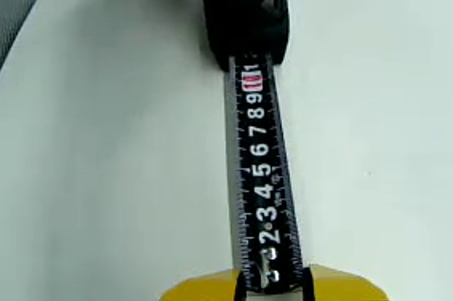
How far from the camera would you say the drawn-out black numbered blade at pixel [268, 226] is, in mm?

It's about 133 mm away.

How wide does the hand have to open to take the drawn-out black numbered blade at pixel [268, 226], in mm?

The drawn-out black numbered blade at pixel [268, 226]: about 21 mm.

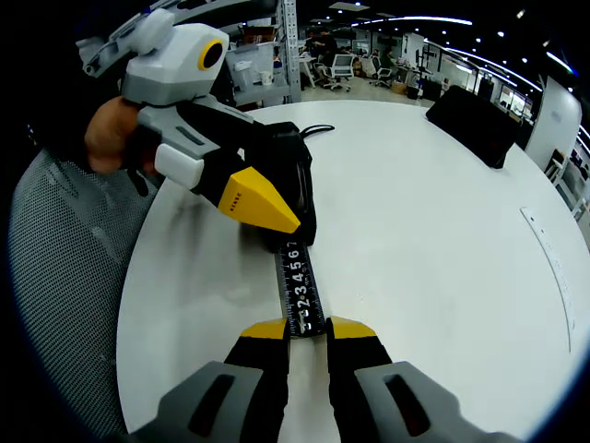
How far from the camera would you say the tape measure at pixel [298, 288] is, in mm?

It's about 122 mm away.

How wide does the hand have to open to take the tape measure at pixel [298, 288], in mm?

The tape measure at pixel [298, 288]: about 23 mm.

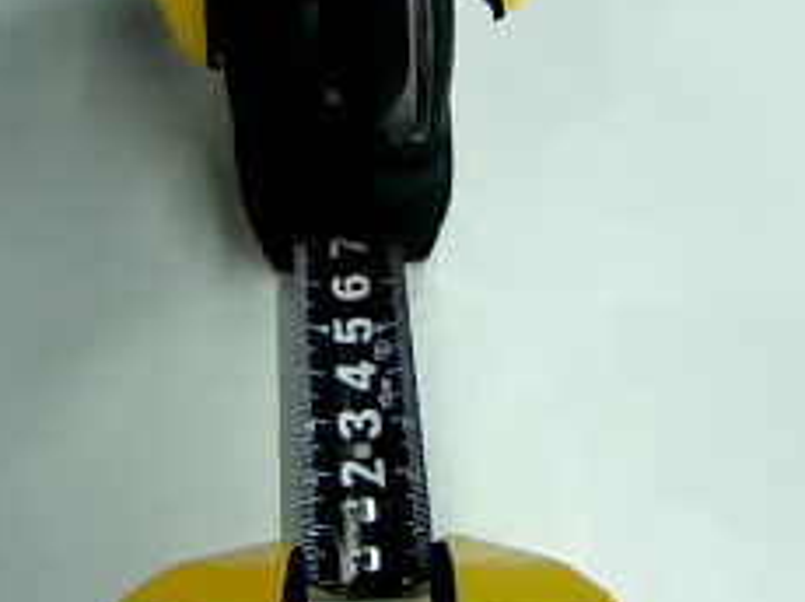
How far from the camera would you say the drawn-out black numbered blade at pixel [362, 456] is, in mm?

It's about 130 mm away.

